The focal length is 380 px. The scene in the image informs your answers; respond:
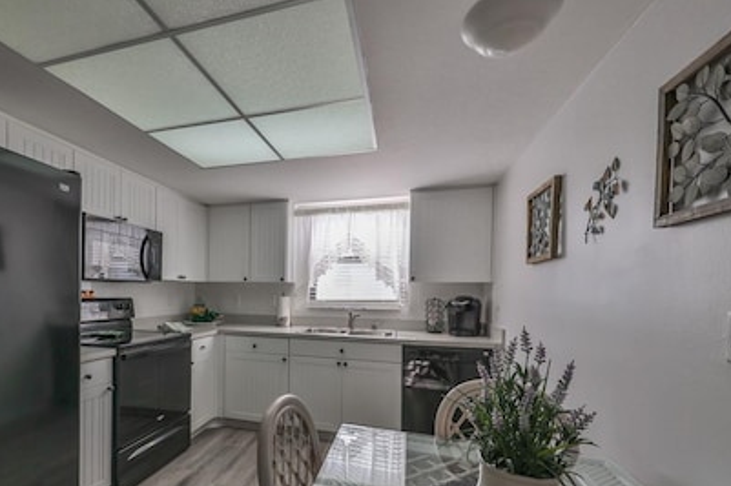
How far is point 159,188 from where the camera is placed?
2956mm

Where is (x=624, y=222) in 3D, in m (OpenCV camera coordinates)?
(0.79, -0.04, 1.48)

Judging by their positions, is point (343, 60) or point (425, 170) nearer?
point (343, 60)

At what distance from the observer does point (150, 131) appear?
6.58 ft

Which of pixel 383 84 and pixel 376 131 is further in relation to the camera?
pixel 376 131

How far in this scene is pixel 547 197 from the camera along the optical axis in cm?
216

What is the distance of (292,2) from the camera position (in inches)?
50.1

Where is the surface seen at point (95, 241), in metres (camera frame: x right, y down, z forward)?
(-1.79, -0.02, 2.18)

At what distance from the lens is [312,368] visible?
9.99ft

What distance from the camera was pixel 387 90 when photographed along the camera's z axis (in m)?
1.87

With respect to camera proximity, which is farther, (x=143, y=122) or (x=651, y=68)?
(x=143, y=122)

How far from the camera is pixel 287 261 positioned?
3.56 meters

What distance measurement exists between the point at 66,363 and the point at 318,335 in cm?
198

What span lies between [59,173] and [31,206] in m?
0.21

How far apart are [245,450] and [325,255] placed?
6.48ft

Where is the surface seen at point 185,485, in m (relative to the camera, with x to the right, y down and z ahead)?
(-1.14, 1.53, 2.00)

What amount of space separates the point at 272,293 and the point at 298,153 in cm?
174

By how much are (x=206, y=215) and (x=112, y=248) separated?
142 cm

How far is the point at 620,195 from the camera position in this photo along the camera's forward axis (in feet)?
4.96

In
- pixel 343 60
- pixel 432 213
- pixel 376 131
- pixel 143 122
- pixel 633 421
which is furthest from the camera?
pixel 432 213

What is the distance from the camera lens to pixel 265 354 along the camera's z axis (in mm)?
3098

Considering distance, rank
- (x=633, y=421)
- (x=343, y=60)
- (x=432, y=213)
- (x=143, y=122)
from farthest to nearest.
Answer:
(x=432, y=213)
(x=143, y=122)
(x=343, y=60)
(x=633, y=421)

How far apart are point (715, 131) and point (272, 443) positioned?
127 cm
